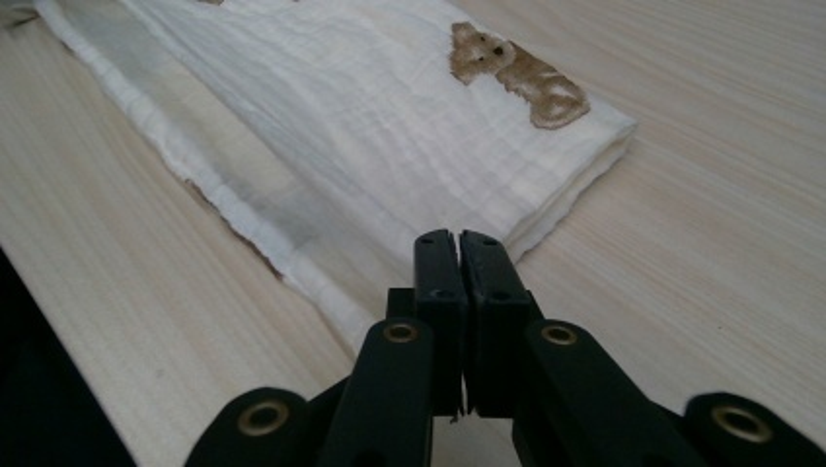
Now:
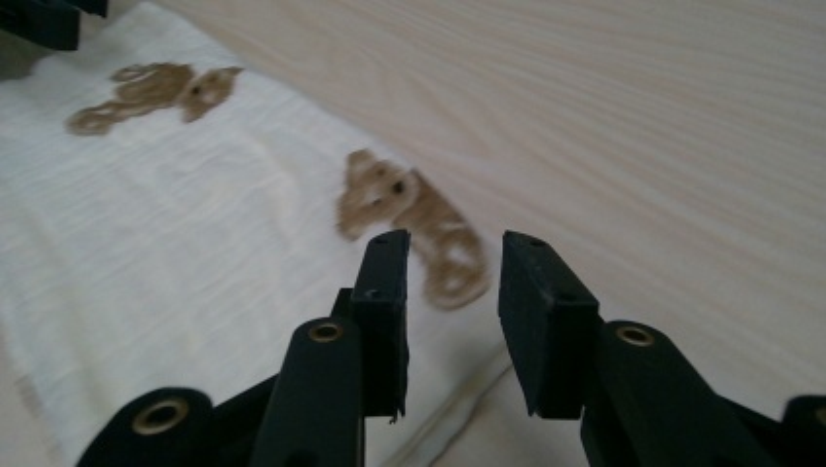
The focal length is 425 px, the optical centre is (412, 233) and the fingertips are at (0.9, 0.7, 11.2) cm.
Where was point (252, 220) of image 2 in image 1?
[374, 70]
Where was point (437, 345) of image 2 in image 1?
[548, 151]
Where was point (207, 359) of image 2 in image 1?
[357, 154]
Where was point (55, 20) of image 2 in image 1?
out of view
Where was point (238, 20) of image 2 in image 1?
out of view
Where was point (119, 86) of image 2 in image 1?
out of view
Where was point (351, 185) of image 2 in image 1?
[458, 46]
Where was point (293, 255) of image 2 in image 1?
[417, 94]
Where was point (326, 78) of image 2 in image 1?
out of view
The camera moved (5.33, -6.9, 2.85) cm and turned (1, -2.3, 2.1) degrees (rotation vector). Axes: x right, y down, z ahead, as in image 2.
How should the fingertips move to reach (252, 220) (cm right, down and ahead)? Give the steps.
Match in image 1: (374, 70)
Lens distortion: small
With the camera's turn undone = (374, 70) rotated by (-1, 2.3, -2.1) degrees = (386, 80)
Parallax in y = 80 - 220 = -140 px
Pixels from centre = 80 - 233 = -153 px
Depth = (focal length · move down - pixels from centre · move ahead) / parallax = (425 · (-6.9) - (-153) · 2.85) / (-140) = (-2932.5 - (-436.05)) / (-140) = -2496.45 / (-140) = 17.8 cm
Right of the camera = (x - centre x) · depth / focal length = (252 - 412) · 17.8 / 425 = -6.7 cm
Down from the camera = (y - centre y) · depth / focal length = (220 - 233) · 17.8 / 425 = -0.5 cm
From the fingertips = (right, down, depth) - fingertips = (-6.7, -0.5, 17.8) - (0.9, 0.7, 11.2) = (-7.6, -1.2, 6.6) cm
Between the fingers? no
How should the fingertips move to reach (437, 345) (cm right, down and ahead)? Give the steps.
Match in image 1: (548, 151)
Lens distortion: small
With the camera's turn undone = (548, 151) rotated by (-1, 2.3, -2.1) degrees = (564, 152)
Parallax in y = 152 - 345 = -193 px
Pixels from centre = 152 - 233 = -81 px
Depth = (focal length · move down - pixels from centre · move ahead) / parallax = (425 · (-6.9) - (-81) · 2.85) / (-193) = (-2932.5 - (-230.85)) / (-193) = -2701.65 / (-193) = 14.0 cm
Right of the camera = (x - centre x) · depth / focal length = (437 - 412) · 14.0 / 425 = 0.8 cm
Down from the camera = (y - centre y) · depth / focal length = (345 - 233) · 14.0 / 425 = 3.7 cm
From the fingertips = (right, down, depth) - fingertips = (0.8, 3.7, 14.0) - (0.9, 0.7, 11.2) = (-0.1, 3.0, 2.8) cm
Between the fingers? no
